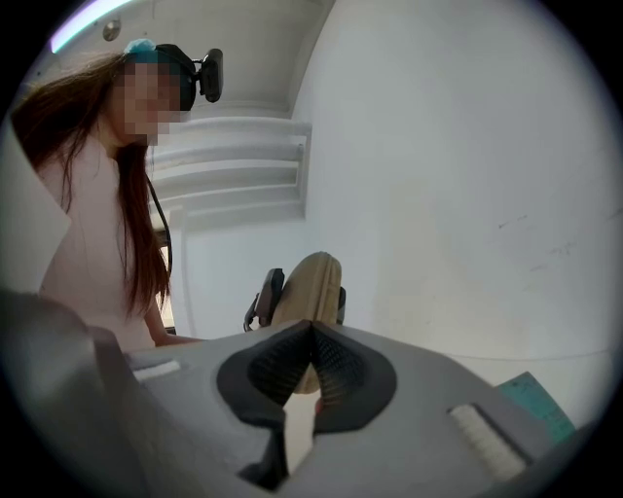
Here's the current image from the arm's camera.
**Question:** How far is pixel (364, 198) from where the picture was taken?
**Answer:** 56.8 centimeters.

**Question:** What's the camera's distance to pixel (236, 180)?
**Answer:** 110.2 centimeters.

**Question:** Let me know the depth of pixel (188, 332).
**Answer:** 73.2 centimeters.

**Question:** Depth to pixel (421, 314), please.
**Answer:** 38.6 centimeters.

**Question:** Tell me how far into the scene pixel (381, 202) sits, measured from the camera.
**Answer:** 49.5 centimeters.

